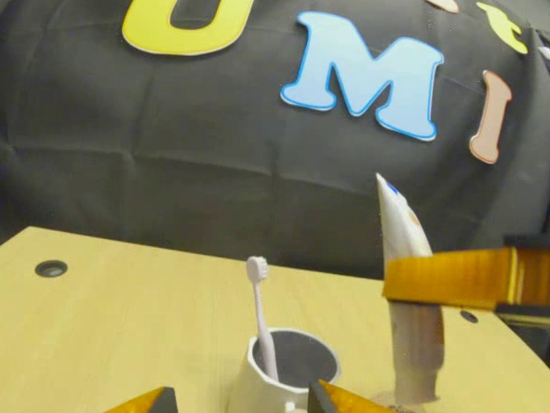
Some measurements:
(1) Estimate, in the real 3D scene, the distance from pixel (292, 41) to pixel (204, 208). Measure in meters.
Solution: 0.473 meters
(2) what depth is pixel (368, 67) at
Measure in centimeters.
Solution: 60.3 centimeters
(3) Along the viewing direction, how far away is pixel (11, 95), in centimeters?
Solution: 46.8 centimeters
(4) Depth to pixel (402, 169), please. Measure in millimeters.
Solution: 675 millimeters
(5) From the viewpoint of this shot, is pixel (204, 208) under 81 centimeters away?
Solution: Yes
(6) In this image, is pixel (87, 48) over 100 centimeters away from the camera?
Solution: No
